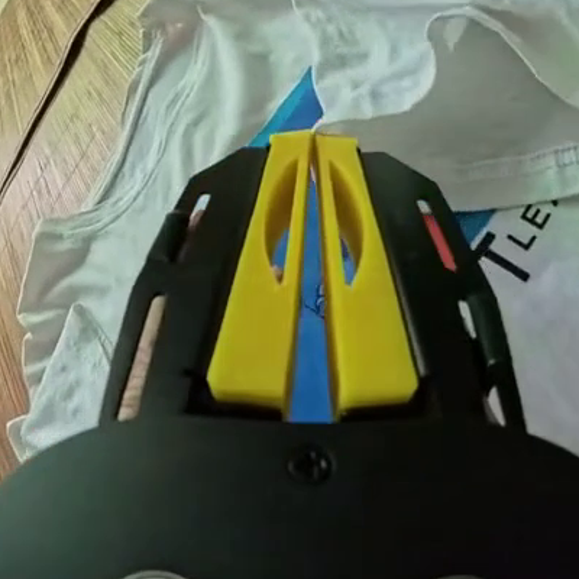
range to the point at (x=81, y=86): 538 mm
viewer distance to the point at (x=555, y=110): 195 mm
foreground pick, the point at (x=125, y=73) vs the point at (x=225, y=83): The point at (x=225, y=83)
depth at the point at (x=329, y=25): 277 mm
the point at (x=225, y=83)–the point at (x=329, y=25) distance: 126 mm
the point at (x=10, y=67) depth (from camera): 779 mm
